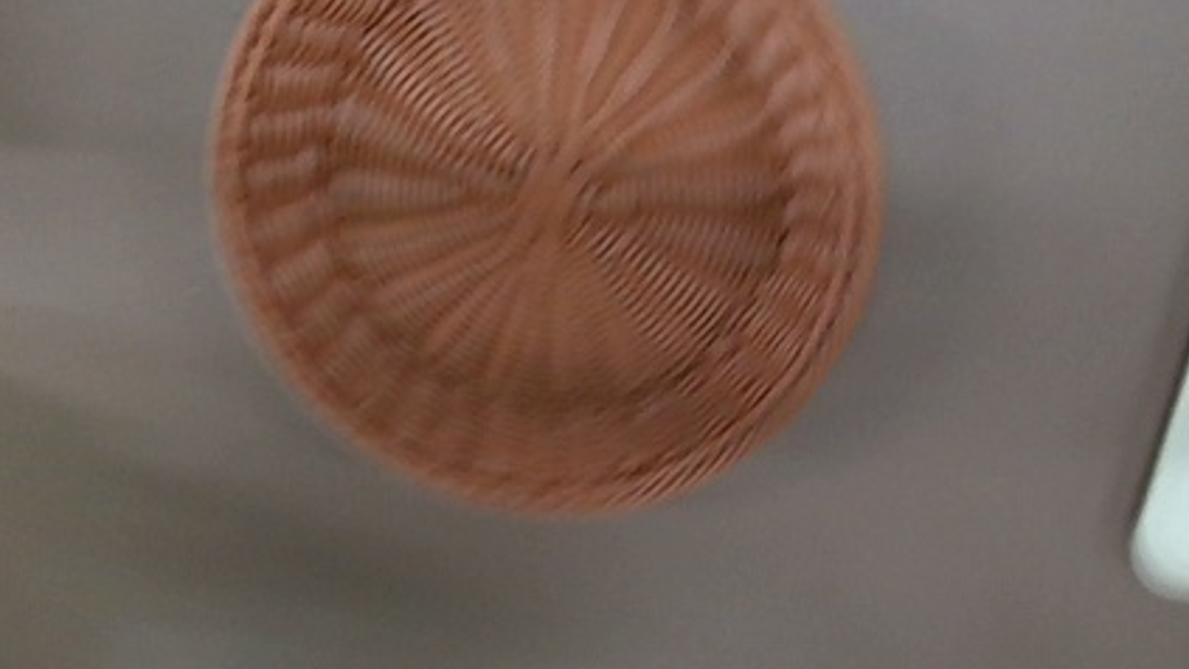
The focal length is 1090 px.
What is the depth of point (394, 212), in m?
0.53
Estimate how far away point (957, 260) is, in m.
0.53
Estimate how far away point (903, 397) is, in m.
0.55
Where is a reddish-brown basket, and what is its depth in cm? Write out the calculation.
Location: (546, 156)
Endpoints: (215, 179), (878, 179)
Span in pixels = 878 - 215 = 663 px
True span: about 28.8 cm
Depth = focal length * true span / span in pixels = 1090 * 28.8 / 663 = 47.3 cm
